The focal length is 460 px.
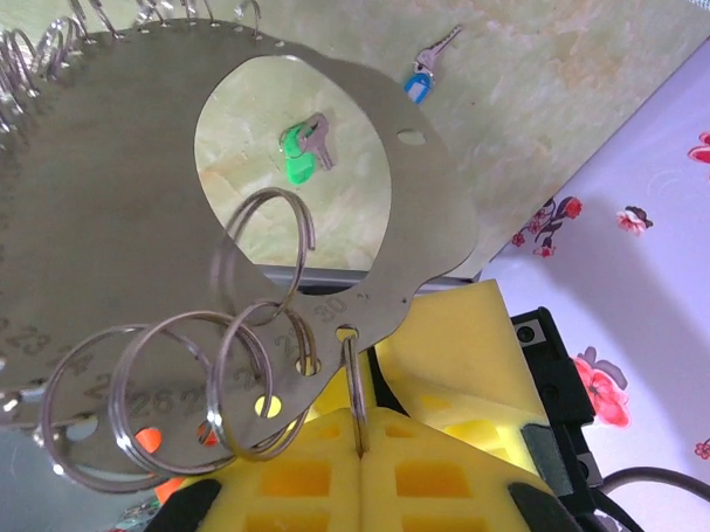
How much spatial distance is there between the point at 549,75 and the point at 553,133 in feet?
0.363

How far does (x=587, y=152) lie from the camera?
0.620 metres

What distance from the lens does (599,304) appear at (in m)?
0.672

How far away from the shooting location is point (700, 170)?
608mm

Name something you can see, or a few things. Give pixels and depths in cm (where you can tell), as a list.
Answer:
- keyring (123, 370)
- bench (543, 87): 42.8 cm

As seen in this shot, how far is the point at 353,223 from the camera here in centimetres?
41.4

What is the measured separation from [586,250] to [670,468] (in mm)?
312

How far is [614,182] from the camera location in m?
0.667

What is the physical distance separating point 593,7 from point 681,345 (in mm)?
465

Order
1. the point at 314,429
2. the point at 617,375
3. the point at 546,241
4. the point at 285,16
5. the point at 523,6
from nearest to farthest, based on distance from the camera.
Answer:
the point at 314,429
the point at 285,16
the point at 523,6
the point at 617,375
the point at 546,241

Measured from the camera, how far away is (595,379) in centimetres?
66.9

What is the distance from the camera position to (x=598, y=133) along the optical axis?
592mm

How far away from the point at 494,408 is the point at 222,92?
8.63 inches

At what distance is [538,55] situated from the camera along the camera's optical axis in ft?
1.260

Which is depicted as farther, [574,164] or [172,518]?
[574,164]

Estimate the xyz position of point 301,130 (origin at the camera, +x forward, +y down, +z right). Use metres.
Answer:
(0.290, -0.086, -0.034)

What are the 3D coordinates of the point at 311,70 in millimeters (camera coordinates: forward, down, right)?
(264, -113, -25)

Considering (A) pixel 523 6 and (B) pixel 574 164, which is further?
(B) pixel 574 164
